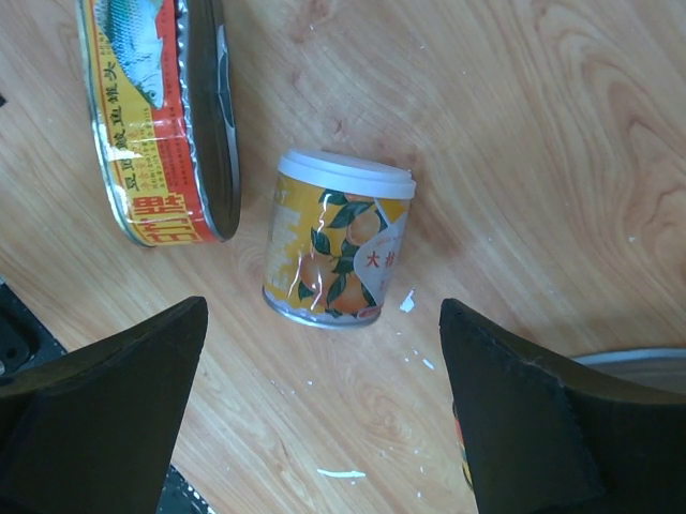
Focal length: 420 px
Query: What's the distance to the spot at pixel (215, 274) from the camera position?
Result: 10.6 inches
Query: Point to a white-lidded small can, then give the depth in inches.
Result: (333, 241), 7.2 inches
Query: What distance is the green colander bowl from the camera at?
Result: Not visible
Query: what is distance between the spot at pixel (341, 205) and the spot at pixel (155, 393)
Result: 4.0 inches
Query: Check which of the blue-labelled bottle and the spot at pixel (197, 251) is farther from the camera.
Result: No blue-labelled bottle visible
